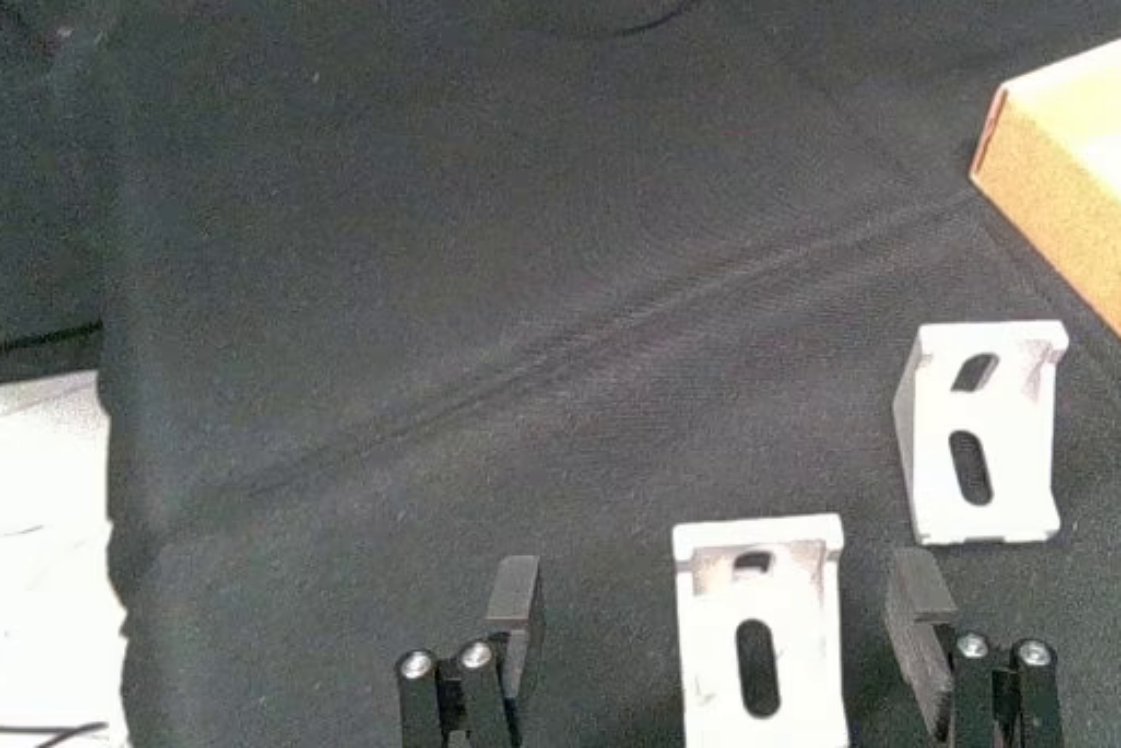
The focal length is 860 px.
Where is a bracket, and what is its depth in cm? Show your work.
Position in the image: (973, 401)
Opposite edges: (981, 324), (981, 539)
Size in the image = 539 - 324 = 215 px
True size ≈ 5.4 cm
Distance from the camera = focal length · true size / size in the image = 860 · 5.4 / 215 = 21.6 cm
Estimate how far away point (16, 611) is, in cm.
88.8
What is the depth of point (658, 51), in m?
0.337
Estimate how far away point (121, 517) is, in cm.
23.3
